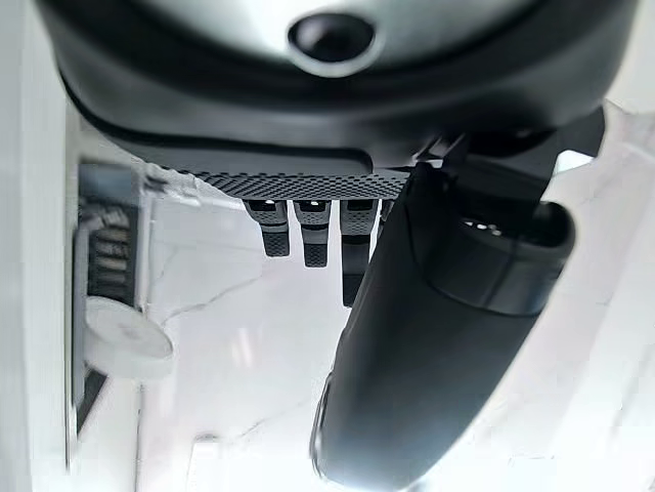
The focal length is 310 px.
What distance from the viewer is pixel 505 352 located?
6.8cm

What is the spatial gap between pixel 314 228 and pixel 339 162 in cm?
11.1

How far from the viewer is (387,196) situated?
0.107 metres

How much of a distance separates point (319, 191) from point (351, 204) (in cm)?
4.4

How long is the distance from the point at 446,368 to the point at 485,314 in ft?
0.057

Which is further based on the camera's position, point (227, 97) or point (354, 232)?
point (354, 232)

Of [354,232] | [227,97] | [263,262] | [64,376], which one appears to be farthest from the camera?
[263,262]

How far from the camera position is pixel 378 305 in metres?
0.073

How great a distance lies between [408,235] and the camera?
6.3 cm

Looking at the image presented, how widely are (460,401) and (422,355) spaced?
1.7 centimetres

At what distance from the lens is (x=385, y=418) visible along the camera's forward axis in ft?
0.266

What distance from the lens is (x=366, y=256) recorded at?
6.72 inches

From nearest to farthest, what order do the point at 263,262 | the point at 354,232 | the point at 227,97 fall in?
the point at 227,97, the point at 354,232, the point at 263,262

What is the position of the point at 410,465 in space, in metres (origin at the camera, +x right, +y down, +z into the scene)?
(0.019, 0.058, 0.087)

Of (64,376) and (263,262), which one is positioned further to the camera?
(263,262)

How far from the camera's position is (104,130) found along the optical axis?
2.24 inches

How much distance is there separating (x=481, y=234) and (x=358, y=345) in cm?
4.2

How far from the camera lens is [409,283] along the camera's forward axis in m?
0.065

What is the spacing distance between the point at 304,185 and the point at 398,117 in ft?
0.144

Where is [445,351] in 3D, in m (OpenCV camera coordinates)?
(0.023, 0.021, 0.069)

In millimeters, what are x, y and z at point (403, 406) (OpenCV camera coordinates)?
(16, 37, 78)

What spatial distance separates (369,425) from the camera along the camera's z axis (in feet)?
0.271

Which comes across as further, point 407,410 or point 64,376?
point 64,376
